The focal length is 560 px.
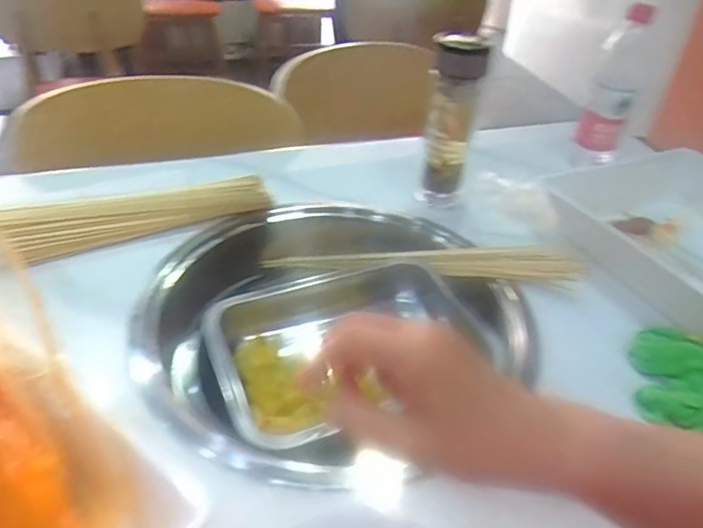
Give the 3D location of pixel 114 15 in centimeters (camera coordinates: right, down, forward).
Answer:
(-61.3, -64.3, 145.1)

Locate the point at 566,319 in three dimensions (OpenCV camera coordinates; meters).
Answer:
(0.218, 0.056, 0.569)

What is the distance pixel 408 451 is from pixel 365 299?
350 millimetres

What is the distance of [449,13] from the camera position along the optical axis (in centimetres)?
161.6

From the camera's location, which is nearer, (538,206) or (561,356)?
(561,356)

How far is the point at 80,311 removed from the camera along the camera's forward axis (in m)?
0.54

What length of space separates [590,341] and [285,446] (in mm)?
305

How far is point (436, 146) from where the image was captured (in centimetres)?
71.0

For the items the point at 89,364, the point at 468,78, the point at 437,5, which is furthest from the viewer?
the point at 437,5

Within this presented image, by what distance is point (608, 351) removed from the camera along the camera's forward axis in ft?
1.75

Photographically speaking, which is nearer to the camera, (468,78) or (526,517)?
(526,517)

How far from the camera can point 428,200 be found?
2.455ft

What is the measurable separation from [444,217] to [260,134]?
0.32 metres

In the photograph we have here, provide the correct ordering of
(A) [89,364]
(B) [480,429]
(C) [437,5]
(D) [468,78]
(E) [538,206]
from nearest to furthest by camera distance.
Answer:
(B) [480,429] → (A) [89,364] → (D) [468,78] → (E) [538,206] → (C) [437,5]

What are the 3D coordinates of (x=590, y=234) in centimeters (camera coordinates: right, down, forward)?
(27.8, -3.4, 65.3)

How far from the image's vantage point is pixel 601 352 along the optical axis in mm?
532

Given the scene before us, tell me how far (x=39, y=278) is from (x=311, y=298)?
0.942 feet

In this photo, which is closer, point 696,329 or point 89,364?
point 89,364

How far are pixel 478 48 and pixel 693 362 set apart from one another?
38.2cm

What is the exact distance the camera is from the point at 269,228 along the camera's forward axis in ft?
2.28

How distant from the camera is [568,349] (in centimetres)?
52.9

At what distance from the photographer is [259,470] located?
414 millimetres

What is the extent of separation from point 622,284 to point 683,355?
0.14 meters
